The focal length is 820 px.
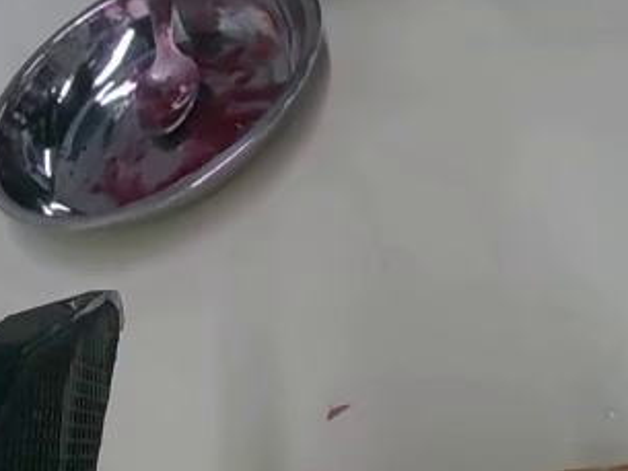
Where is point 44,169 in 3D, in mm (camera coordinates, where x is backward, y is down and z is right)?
(-321, -25, -104)

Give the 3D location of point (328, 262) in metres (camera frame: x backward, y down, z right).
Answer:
(-0.255, 0.008, 0.004)

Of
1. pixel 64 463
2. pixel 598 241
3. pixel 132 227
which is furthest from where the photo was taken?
pixel 132 227

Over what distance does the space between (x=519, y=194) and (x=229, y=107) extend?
4.71 inches

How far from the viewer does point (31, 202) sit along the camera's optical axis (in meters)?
0.302

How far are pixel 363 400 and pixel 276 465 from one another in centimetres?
2.9

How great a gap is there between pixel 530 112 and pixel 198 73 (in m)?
0.136

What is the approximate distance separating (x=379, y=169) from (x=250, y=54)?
8.6 centimetres

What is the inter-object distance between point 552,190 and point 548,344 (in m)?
0.051

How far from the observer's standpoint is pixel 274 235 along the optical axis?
270mm

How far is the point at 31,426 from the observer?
74mm

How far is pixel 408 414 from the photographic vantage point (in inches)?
8.43

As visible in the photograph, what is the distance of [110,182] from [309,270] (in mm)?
99

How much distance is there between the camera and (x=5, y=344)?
7.7 cm

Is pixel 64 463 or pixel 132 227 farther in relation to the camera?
pixel 132 227

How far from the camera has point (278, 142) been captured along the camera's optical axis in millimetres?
296

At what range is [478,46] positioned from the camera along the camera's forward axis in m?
0.289

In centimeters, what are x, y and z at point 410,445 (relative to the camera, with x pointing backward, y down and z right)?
(-20.9, 5.4, 2.5)

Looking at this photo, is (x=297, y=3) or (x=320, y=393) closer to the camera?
(x=320, y=393)

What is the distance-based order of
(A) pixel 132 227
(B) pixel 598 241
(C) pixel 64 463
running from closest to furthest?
(C) pixel 64 463 < (B) pixel 598 241 < (A) pixel 132 227

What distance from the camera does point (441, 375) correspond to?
218mm

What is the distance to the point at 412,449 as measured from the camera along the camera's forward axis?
208 millimetres

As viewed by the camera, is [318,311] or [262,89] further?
[262,89]
